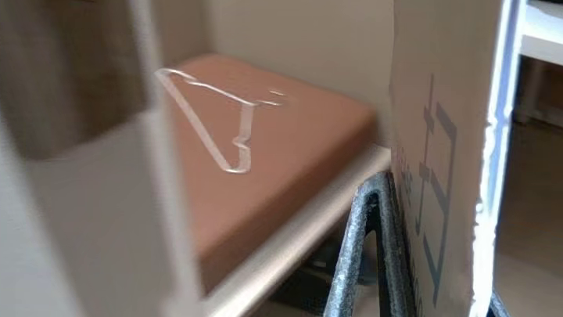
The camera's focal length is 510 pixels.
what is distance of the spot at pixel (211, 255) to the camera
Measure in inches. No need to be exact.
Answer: 28 inches
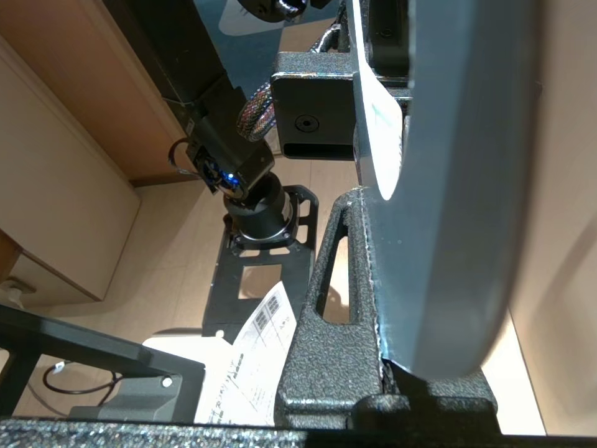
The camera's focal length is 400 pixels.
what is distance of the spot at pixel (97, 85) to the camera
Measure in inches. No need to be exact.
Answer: 45 inches
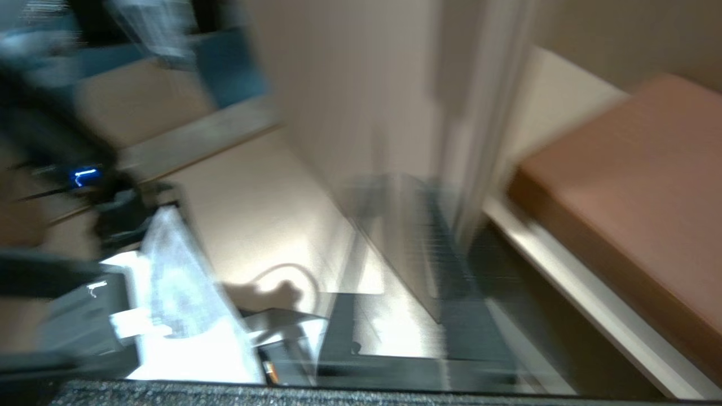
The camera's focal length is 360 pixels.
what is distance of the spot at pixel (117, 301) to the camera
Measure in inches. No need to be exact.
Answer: 11 inches
